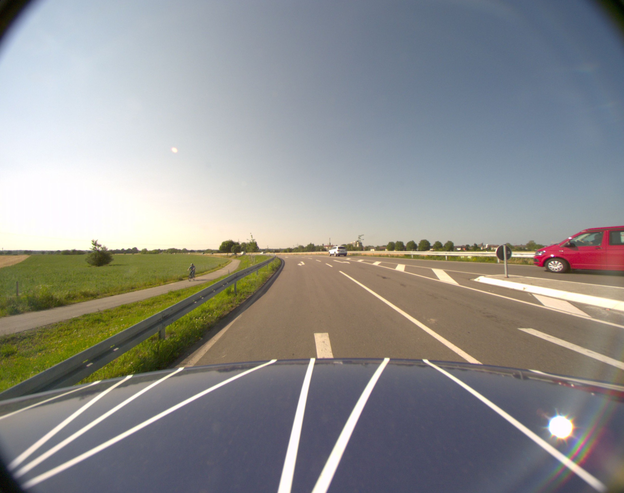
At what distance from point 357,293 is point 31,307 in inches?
554

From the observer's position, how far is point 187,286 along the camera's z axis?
17947 mm

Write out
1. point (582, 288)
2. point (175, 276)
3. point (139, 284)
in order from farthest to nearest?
point (175, 276), point (139, 284), point (582, 288)

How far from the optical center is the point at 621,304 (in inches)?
197

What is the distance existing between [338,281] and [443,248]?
118 ft

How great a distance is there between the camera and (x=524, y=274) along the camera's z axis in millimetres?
10482

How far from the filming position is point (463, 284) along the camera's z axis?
28.5ft

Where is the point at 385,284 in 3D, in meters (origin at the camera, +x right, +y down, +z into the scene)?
(3.05, 1.50, 9.27)

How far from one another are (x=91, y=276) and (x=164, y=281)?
439 inches

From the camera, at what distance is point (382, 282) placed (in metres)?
9.70

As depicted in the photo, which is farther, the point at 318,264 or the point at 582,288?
the point at 318,264

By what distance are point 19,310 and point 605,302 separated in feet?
64.9

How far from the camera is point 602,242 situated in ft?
28.8

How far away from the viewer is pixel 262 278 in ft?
36.8

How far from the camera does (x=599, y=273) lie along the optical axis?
28.6 ft

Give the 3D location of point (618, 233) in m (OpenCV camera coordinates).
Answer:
(11.62, -0.58, 8.33)

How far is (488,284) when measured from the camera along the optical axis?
8220mm

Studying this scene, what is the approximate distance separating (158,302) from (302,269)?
9.07 meters

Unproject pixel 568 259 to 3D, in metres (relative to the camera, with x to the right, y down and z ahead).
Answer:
(10.94, 0.44, 9.41)

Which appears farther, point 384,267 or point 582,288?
point 384,267

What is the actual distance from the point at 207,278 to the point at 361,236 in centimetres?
3073

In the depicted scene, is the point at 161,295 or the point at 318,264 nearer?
the point at 161,295

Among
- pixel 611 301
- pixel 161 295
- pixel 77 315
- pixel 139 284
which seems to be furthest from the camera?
pixel 139 284
